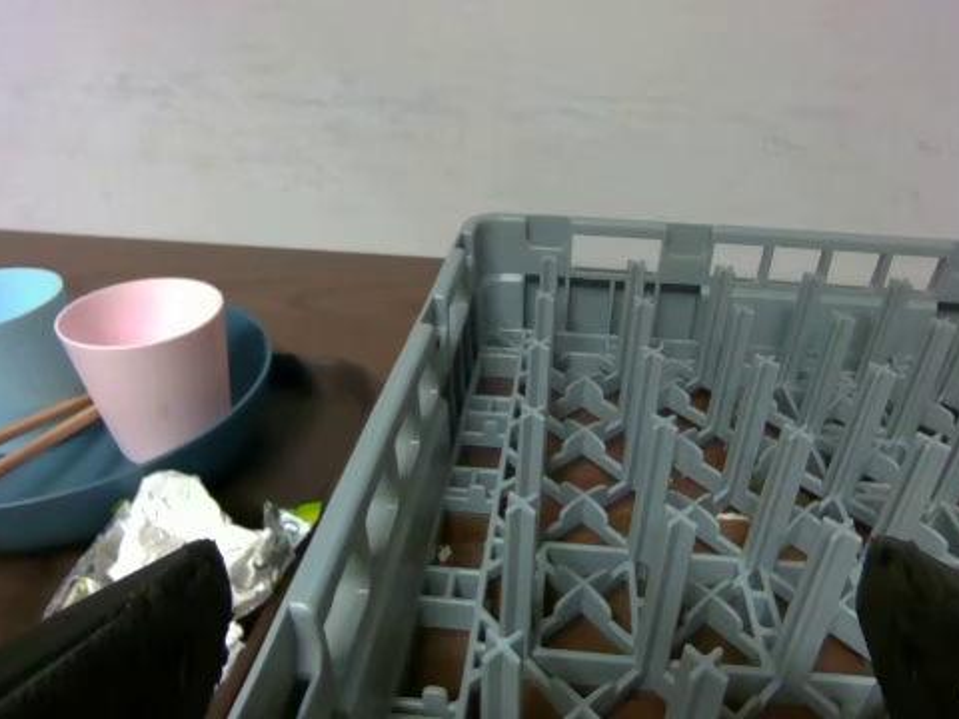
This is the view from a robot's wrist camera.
**How much approach distance remains between the fingertips and the pink cup?**
19.6 centimeters

**lateral delta fingertips to the pink cup**
left 17.8 centimeters

